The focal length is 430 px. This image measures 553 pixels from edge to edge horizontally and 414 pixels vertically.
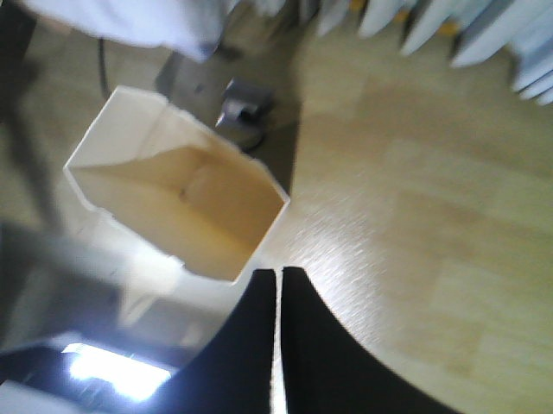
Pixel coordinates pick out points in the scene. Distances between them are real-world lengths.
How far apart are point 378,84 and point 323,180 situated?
27.8 centimetres

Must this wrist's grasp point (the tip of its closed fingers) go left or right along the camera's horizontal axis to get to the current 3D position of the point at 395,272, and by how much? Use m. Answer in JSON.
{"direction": "right", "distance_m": 0.288}

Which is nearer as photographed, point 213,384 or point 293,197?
point 213,384

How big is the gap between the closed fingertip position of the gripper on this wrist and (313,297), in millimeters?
26

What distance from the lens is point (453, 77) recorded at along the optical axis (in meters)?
1.06

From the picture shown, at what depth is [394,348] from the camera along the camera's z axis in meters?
1.03

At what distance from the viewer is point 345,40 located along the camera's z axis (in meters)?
1.09

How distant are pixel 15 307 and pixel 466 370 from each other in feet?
3.69

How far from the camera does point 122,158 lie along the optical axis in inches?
28.79

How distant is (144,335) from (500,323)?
862 millimetres

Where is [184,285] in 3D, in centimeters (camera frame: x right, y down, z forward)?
(-23.2, 23.5, 107.6)

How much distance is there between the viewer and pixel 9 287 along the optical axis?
111.1 centimetres

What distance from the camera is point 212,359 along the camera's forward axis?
7.4cm

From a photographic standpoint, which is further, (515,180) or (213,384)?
(515,180)

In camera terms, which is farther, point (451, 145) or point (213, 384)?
point (451, 145)

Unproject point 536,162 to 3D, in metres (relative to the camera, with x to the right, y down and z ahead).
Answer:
(0.622, -0.072, 1.038)

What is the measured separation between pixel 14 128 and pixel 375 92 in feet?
3.10

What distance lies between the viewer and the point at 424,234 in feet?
3.44

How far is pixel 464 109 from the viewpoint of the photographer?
3.467ft

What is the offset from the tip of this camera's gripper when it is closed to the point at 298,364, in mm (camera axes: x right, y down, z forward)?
(4, -1, -47)

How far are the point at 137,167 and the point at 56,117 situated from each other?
19.10 inches

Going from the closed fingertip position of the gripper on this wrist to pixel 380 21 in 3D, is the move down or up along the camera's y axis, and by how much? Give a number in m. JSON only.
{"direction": "up", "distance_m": 0.420}

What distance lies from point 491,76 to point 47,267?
1214 millimetres

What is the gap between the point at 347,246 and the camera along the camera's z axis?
1.06 m

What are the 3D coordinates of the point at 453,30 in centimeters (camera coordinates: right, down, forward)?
(41.5, -38.3, 101.7)
